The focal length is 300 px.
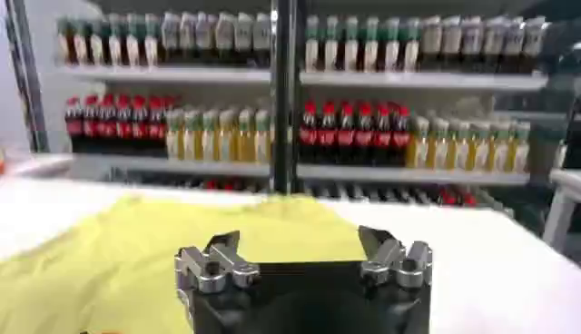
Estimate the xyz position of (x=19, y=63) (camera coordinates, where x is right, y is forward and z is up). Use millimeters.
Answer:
(-996, 1081, 398)

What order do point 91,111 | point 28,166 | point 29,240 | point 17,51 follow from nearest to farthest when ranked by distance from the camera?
1. point 29,240
2. point 28,166
3. point 91,111
4. point 17,51

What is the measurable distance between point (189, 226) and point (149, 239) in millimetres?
59

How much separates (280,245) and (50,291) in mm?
265

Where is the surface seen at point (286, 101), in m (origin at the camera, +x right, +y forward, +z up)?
(-0.026, 1.004, 0.239)

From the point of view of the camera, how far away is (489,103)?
3.631 ft

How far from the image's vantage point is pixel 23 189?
56.4 cm

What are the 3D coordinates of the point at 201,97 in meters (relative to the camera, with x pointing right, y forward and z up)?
(-0.334, 1.088, 0.273)

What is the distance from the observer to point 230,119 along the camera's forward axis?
963 mm

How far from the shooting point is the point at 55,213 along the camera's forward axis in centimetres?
47.8

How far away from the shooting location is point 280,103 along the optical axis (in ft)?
3.29

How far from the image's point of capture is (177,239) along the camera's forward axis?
425 mm

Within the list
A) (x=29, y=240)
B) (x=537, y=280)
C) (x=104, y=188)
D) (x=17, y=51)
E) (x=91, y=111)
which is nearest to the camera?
(x=537, y=280)

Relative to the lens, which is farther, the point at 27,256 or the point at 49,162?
the point at 49,162

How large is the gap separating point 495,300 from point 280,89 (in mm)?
842

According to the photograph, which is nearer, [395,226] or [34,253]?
[34,253]

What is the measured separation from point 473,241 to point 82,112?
3.666ft

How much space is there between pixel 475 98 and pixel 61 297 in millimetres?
1294

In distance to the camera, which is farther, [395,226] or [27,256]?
[395,226]

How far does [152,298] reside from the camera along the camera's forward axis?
318 millimetres

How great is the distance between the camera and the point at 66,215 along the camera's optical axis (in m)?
0.47

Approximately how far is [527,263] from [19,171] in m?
0.96

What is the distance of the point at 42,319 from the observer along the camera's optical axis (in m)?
0.29
